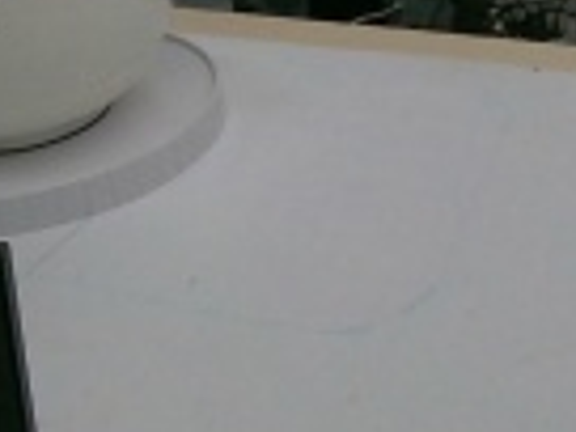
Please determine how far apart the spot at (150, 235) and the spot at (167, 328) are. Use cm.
5.4 cm
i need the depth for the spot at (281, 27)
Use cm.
51.3 cm
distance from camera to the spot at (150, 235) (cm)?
32.6 cm
